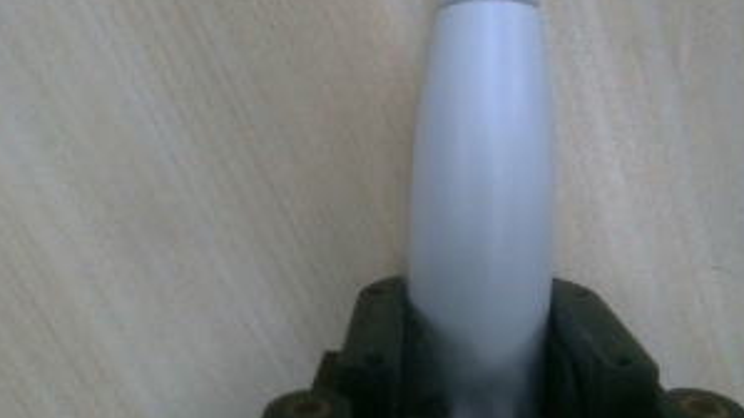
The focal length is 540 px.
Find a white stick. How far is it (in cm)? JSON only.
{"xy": [483, 172], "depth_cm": 7.4}
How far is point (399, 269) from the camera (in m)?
0.109
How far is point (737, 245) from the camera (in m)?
0.107
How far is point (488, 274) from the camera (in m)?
0.076
